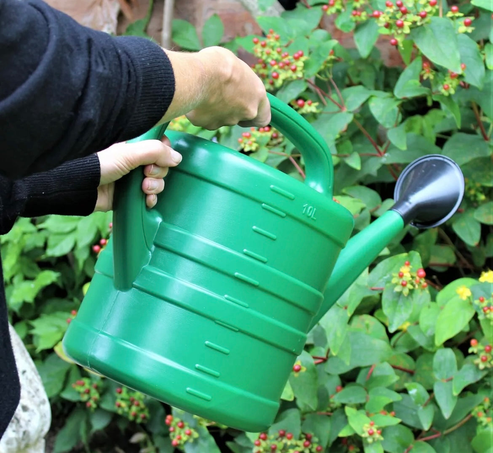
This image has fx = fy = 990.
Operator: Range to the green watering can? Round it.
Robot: about 45 inches
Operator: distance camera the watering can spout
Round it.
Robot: about 55 inches
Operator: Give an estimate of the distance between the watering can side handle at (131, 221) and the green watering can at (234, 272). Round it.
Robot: about 5 inches
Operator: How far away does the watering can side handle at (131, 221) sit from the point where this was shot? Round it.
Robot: about 45 inches
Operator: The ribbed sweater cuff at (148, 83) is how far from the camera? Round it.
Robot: about 39 inches
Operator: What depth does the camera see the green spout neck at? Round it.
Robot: about 53 inches
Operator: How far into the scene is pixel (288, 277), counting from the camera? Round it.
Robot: about 46 inches
